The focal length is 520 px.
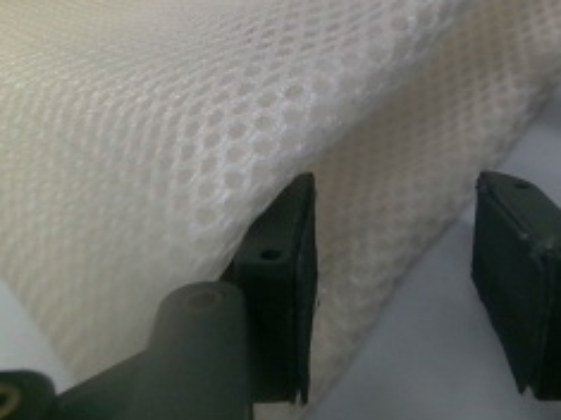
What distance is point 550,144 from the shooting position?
122mm

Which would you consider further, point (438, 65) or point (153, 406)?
point (438, 65)

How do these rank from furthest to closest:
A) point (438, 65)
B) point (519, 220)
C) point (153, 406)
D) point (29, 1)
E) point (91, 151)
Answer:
point (29, 1), point (438, 65), point (91, 151), point (519, 220), point (153, 406)

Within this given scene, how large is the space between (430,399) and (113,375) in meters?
0.078

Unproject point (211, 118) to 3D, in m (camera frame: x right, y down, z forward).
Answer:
(-0.012, -0.016, 0.093)

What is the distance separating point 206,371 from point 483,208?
0.056 m

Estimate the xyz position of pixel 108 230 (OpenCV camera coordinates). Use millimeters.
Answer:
(-30, 3, 96)

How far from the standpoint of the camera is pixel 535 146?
0.398 ft

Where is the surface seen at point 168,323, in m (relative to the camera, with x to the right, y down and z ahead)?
(-0.014, 0.014, 0.067)

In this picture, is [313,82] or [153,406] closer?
[153,406]

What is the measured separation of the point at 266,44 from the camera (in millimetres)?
102

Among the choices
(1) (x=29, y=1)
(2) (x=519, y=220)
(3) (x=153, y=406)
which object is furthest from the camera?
(1) (x=29, y=1)

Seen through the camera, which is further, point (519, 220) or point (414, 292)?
point (414, 292)

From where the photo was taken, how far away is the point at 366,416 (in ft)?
0.396

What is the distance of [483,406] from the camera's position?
112 mm

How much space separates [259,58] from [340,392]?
2.83 inches

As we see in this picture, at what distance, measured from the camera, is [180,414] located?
5.4 centimetres

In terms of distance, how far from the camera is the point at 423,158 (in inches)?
4.90

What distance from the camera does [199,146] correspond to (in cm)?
9.1

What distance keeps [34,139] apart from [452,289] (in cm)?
9.8

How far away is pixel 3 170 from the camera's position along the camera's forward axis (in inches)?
4.80

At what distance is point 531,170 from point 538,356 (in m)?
0.063

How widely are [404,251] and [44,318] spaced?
0.238ft
